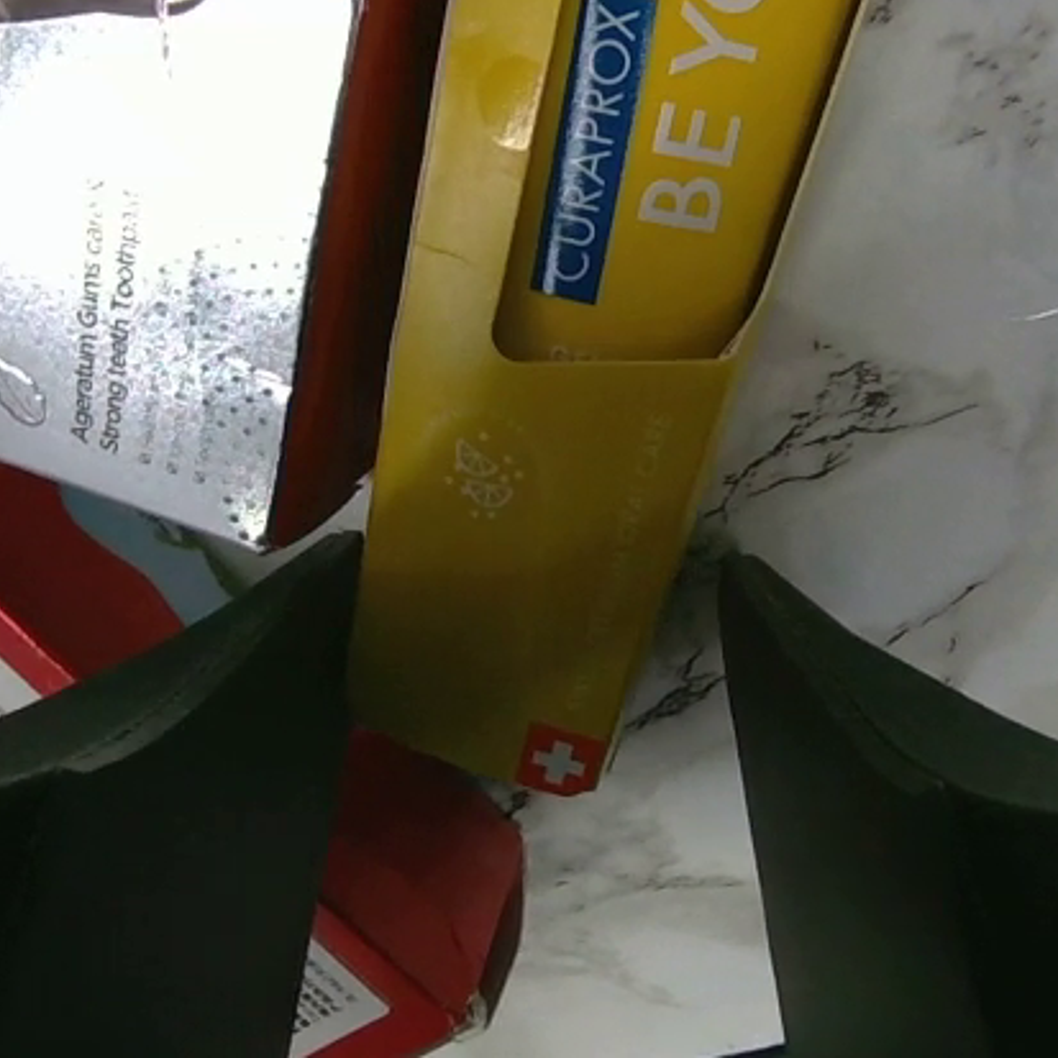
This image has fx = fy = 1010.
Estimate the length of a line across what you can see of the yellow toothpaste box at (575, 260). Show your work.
Physical size ≈ 3.7 cm
Edge pixels: (417, 209), (753, 319)
Size in the image = √((753 − 417)² + (319 − 209)²) = 354 px
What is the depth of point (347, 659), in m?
0.139
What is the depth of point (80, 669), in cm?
12.9
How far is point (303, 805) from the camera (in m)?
0.118
